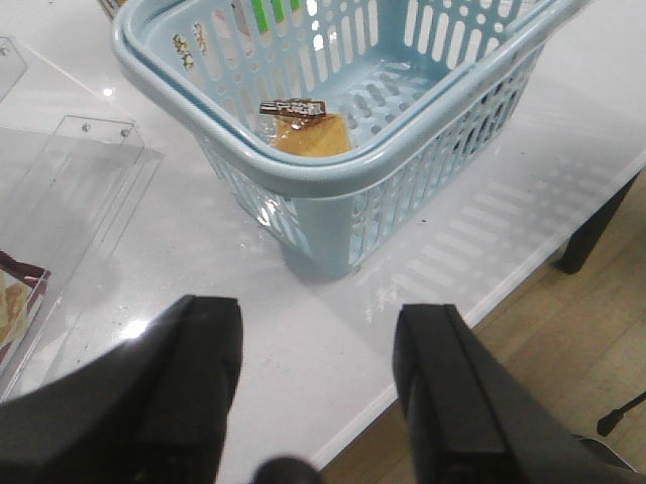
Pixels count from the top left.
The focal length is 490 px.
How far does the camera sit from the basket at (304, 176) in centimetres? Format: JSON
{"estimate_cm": 25.4}
